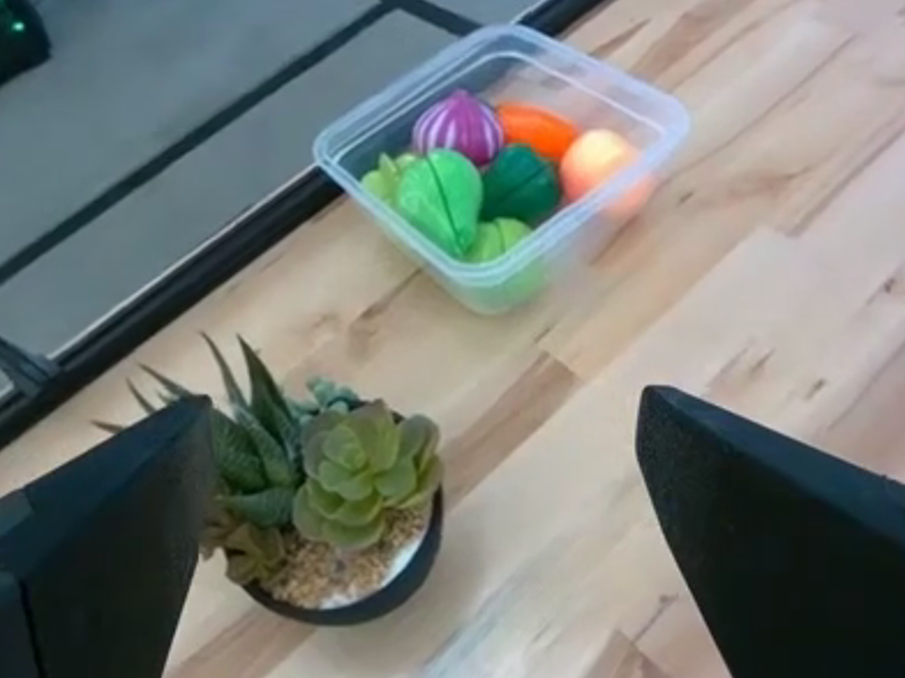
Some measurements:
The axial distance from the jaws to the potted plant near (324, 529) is 16.0 cm.
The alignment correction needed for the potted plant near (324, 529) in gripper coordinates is 2.3 cm to the left and 14.1 cm down.
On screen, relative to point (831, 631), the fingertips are higher.
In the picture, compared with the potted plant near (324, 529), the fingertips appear higher.
